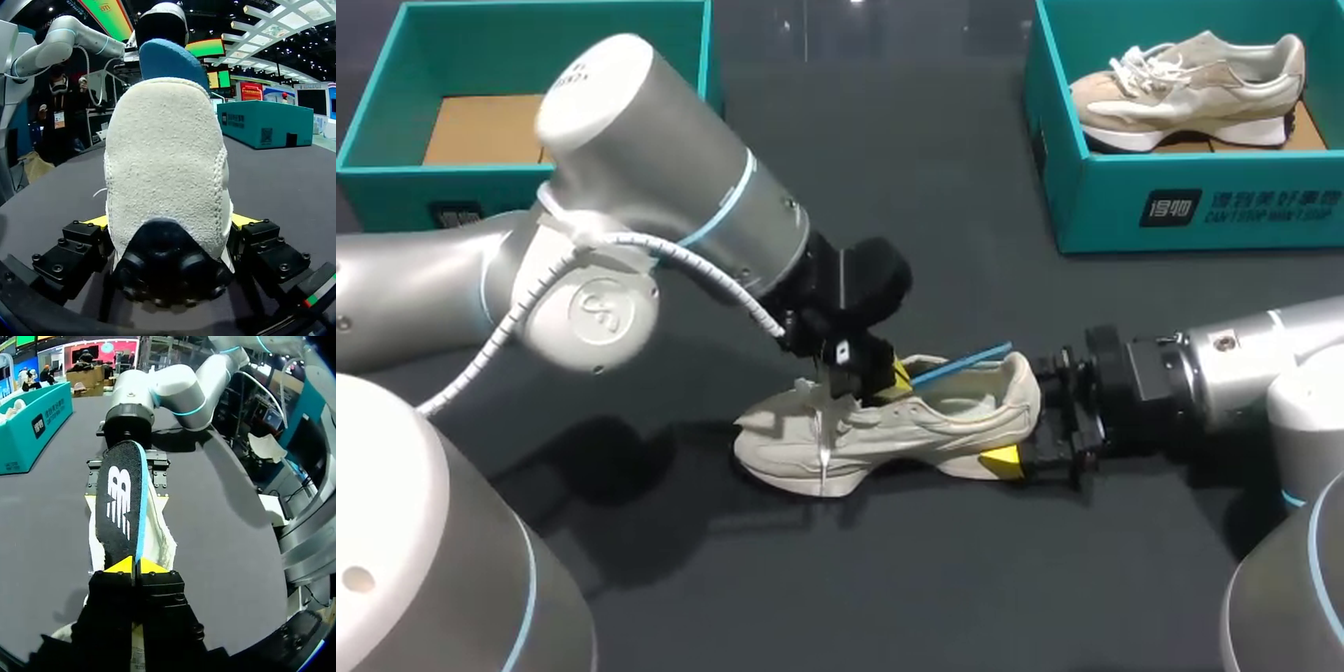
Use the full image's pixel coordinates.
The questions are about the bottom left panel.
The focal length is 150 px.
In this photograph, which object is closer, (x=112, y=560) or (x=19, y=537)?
(x=112, y=560)

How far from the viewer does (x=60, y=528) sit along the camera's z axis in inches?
7.51

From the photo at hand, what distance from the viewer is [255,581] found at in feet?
0.746

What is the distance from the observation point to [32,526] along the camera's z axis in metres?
0.172

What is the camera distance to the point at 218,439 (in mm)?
514

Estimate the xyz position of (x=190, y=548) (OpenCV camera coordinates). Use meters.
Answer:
(0.039, 0.072, 0.236)

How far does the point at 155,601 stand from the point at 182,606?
0.015 meters

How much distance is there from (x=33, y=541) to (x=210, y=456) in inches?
18.58

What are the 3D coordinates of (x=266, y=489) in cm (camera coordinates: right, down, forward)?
(84.0, -12.2, 104.7)

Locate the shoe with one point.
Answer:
[163, 539]

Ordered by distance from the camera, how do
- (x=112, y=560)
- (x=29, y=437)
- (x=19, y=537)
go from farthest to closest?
(x=29, y=437) → (x=19, y=537) → (x=112, y=560)

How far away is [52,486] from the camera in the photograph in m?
0.226

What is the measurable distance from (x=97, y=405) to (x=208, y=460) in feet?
1.710

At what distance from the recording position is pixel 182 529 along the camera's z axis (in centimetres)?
25.2

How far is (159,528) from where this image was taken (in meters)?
0.141

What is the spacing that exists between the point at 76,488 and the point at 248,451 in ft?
9.393

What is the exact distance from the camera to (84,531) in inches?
7.96

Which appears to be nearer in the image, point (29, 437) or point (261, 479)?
point (29, 437)

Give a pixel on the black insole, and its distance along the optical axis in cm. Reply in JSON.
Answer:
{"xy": [121, 500], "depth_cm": 12.5}
